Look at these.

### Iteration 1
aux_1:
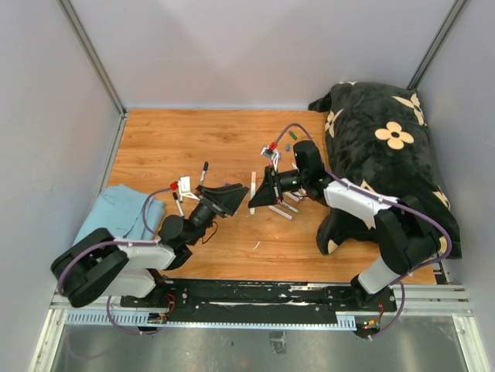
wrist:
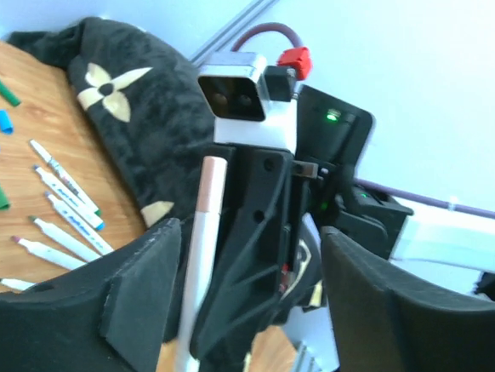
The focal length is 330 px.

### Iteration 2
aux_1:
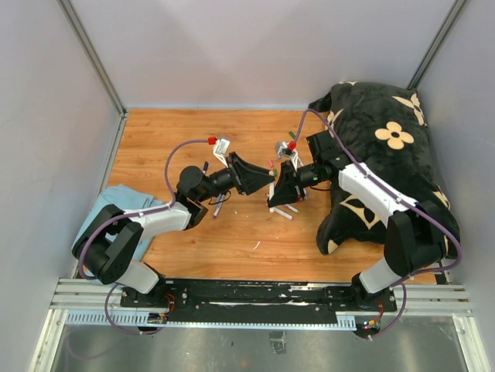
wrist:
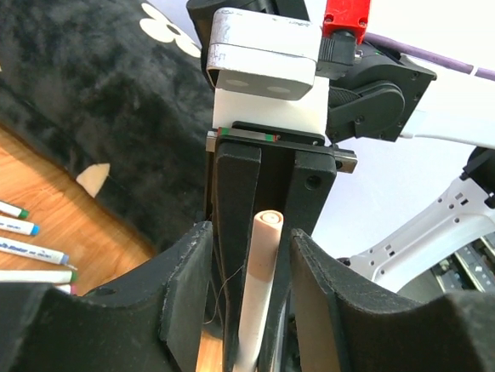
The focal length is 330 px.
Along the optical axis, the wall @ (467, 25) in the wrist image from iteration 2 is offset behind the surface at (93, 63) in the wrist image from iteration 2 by 7.4 inches.
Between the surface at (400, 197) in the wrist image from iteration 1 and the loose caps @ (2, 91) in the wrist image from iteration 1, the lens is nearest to the surface at (400, 197) in the wrist image from iteration 1.
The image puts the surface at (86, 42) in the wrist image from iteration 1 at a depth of 23.9 inches.
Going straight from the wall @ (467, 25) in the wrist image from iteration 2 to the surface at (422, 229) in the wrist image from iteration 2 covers 16.1 inches.
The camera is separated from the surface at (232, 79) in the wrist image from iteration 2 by 5.4 inches.
